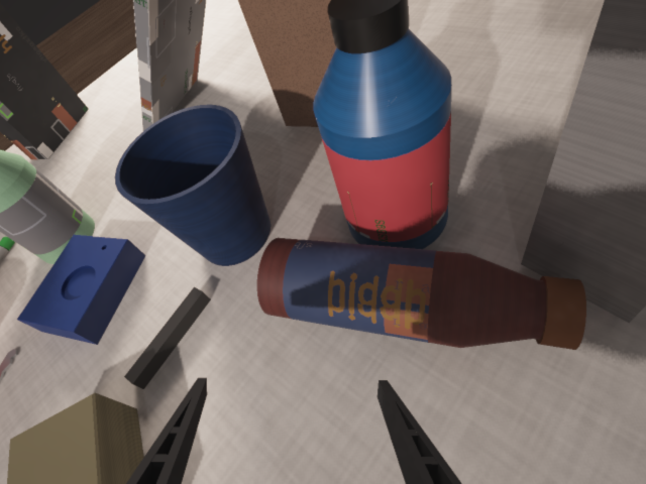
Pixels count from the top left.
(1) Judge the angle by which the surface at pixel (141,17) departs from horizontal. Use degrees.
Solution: 90
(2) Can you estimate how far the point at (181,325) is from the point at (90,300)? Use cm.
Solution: 6.7
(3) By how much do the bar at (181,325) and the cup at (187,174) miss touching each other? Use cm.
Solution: 2.1
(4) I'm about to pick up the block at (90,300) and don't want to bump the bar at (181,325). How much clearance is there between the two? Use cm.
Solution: 4.6
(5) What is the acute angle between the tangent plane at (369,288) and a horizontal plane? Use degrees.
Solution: 27
